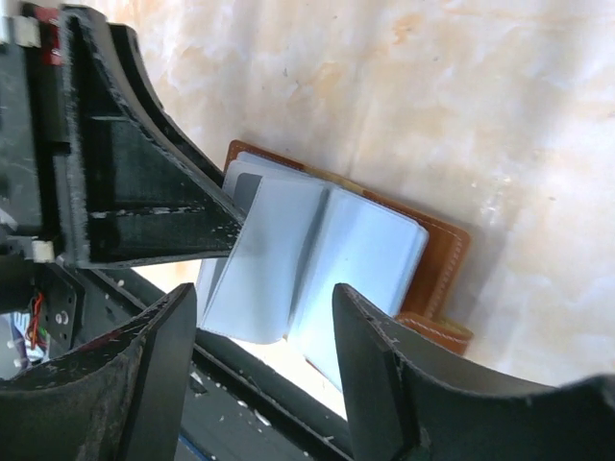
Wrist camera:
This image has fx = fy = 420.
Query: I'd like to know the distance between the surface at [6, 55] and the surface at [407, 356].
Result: 6.3 in or so.
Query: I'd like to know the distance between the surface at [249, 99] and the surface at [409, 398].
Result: 9.0 in or so.
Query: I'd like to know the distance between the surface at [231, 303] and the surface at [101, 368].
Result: 5.3 in or so.
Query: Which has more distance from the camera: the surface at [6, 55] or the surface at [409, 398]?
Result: The surface at [6, 55] is more distant.
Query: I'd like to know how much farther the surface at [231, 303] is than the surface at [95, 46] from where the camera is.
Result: Around 2.4 in, I think.
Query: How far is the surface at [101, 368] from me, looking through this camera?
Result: 2.8 in, roughly.
